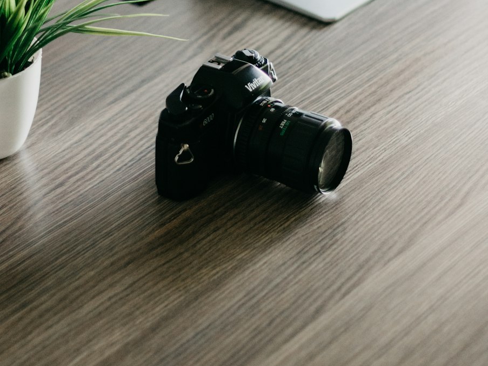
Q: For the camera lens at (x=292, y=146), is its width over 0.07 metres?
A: No
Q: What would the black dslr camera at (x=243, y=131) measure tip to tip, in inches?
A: close to 5.8 inches
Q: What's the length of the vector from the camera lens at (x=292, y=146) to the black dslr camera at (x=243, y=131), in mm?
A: It's about 43 millimetres.
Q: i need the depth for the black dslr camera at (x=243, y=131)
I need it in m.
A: Around 1.026 metres.
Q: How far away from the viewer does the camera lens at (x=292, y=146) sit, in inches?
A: It's 39.5 inches away.
